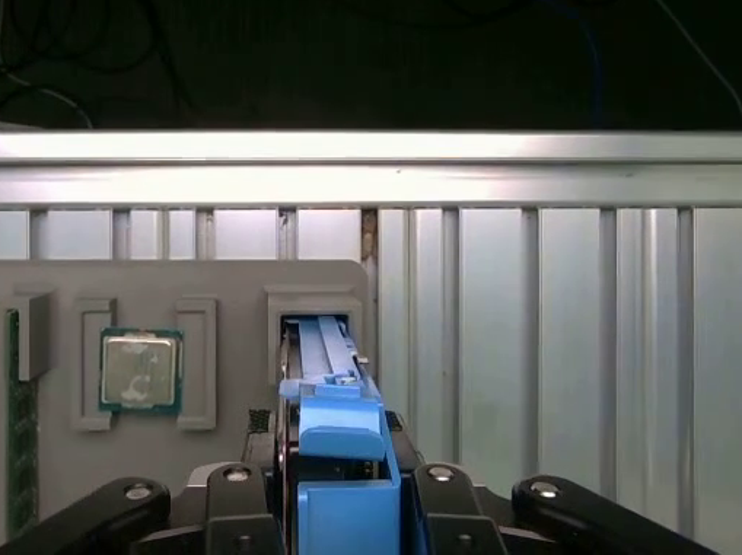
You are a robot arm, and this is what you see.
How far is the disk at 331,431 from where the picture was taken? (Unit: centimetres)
11.9 centimetres from the camera.
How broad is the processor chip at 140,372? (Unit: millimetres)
I'd estimate 36 millimetres.
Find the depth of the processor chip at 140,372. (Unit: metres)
Around 0.256 metres.
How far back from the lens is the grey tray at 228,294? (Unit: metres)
The camera is 0.269 metres from the grey tray at 228,294.
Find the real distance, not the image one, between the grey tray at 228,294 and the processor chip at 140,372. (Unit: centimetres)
roughly 5.1 centimetres
